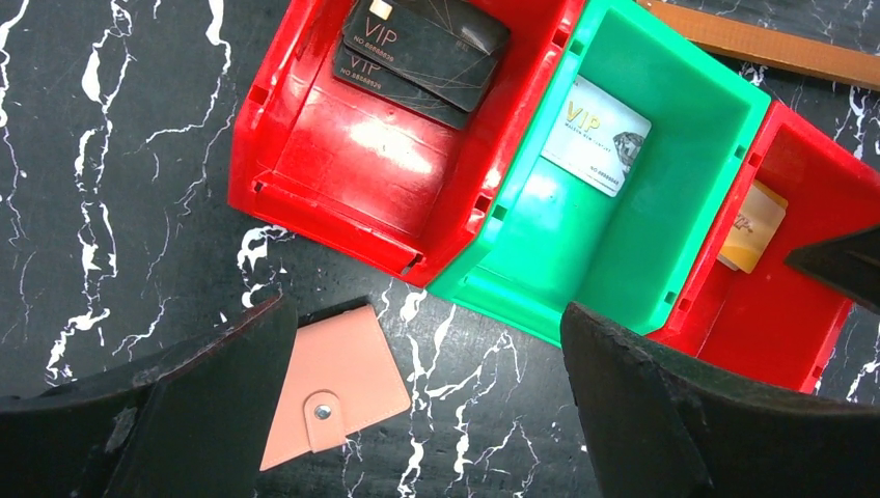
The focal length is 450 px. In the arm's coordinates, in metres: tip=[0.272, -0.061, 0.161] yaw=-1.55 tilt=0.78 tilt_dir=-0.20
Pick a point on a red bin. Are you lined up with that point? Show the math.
Red bin: at (356, 173)
Going straight down, the gripper lands at: (392, 267)
Gap right in the picture ≈ -0.015 m
Gap up in the picture ≈ 0.051 m
Picture right, in the arm's axes = (cos(yaw), sin(yaw)) = (cos(-1.55), sin(-1.55)) = (0.021, -1.000)
Picture up, in the arm's axes = (-sin(yaw), cos(yaw)) = (1.000, 0.021)
Move = gap right · picture right + gap up · picture up = -0.015 · (0.021, -1.000) + 0.051 · (1.000, 0.021) = (0.051, 0.016) m
Target = tip + move = (0.272, -0.061) + (0.051, 0.016) = (0.323, -0.045) m
Length of the move = √(0.051² + 0.016²) = 0.053 m
Lined up (within 0.02 m)? 0.053 ≥ 0.02, so no
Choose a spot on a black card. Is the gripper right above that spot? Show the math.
Black card: at (356, 70)
Going straight down, the gripper lands at: (392, 267)
Gap right in the picture ≈ -0.015 m
Gap up in the picture ≈ 0.110 m
Picture right, in the arm's axes = (cos(yaw), sin(yaw)) = (cos(-1.55), sin(-1.55)) = (0.021, -1.000)
Picture up, in the arm's axes = (-sin(yaw), cos(yaw)) = (1.000, 0.021)
Move = gap right · picture right + gap up · picture up = -0.015 · (0.021, -1.000) + 0.110 · (1.000, 0.021) = (0.110, 0.017) m
Target = tip + move = (0.272, -0.061) + (0.110, 0.017) = (0.382, -0.044) m
Length of the move = √(0.110² + 0.017²) = 0.111 m
Lined up (within 0.02 m)? 0.111 ≥ 0.02, so no
